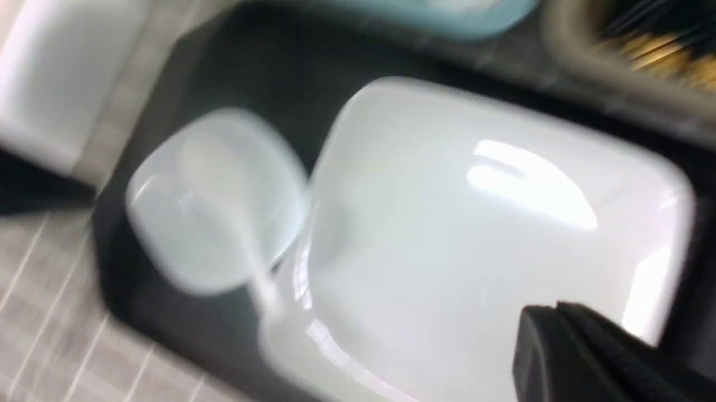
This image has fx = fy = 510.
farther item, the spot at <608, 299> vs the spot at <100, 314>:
The spot at <100, 314>
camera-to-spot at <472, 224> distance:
36.0cm
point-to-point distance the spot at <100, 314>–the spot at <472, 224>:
30.2cm
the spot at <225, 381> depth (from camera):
38.4cm
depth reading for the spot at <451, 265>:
36.0cm
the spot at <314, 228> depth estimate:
38.1cm
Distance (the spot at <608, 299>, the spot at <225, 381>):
28.0cm
